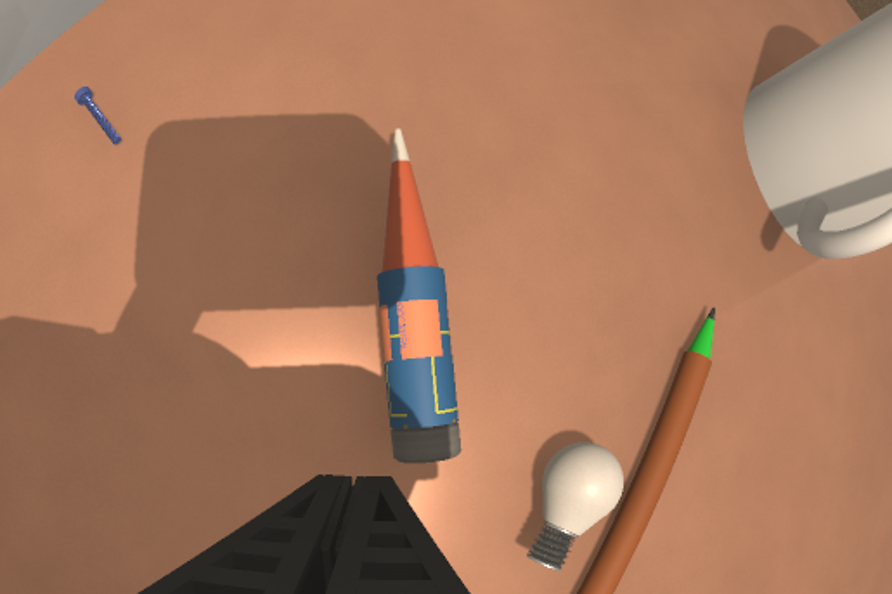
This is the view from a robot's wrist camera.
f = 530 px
(1) what sideways move puts the gripper in line with the mug? A rough figure will do.
Solution: 17 cm to the right
(2) is the marker near <646, 482> more right than the gripper fingers
Reply YES or NO.
Solution: YES
(3) For alignment with the bolt, is a rightward move of the end effector required? Reply YES or NO.
Solution: NO
(4) To get the tool pointing straight at the marker near <414, 328>, which way do I go and by how much? A rough figure will do.
Solution: 1 cm to the right and 2 cm up
(5) Required end-effector translation to the point at <291, 378>? A rough figure will do.
Solution: 3 cm to the left, 1 cm up and 5 cm forward
(6) how far left or right do the fingers have to go to be in line with the bulb
A rough figure will do.
Solution: 5 cm to the right
